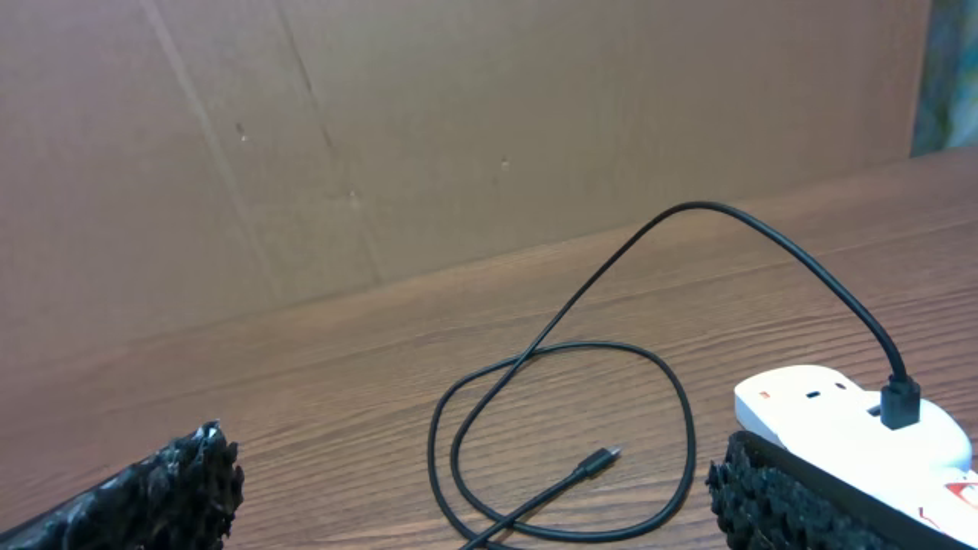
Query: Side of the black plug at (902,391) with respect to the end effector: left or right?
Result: Right
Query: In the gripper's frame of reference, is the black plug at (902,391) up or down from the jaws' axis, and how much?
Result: 60 mm down
